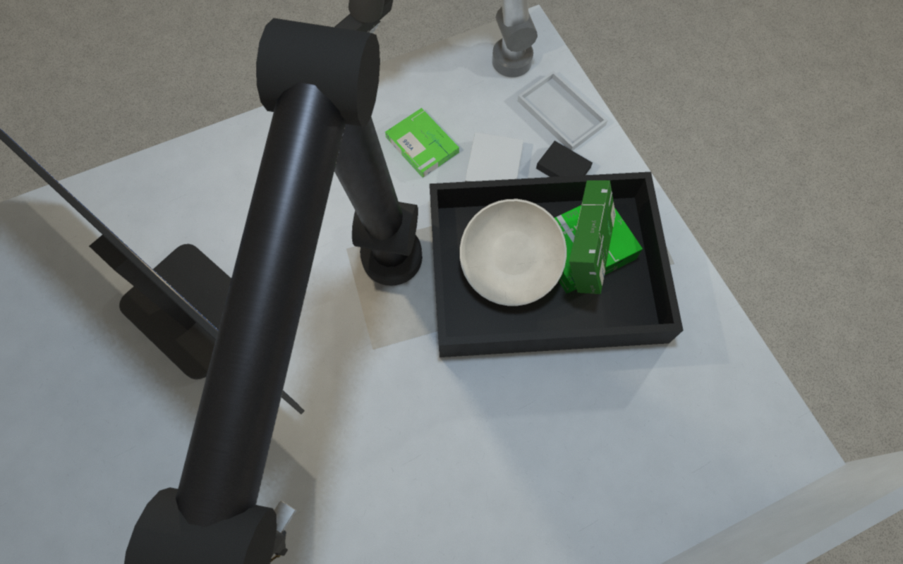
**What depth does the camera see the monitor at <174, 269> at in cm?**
~117.9 cm.

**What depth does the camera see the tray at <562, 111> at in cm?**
~131.6 cm.

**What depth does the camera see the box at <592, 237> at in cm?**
~103.7 cm.

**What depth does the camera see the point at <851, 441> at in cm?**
~188.4 cm.

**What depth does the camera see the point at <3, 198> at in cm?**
~216.7 cm.

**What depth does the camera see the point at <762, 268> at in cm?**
~208.2 cm.

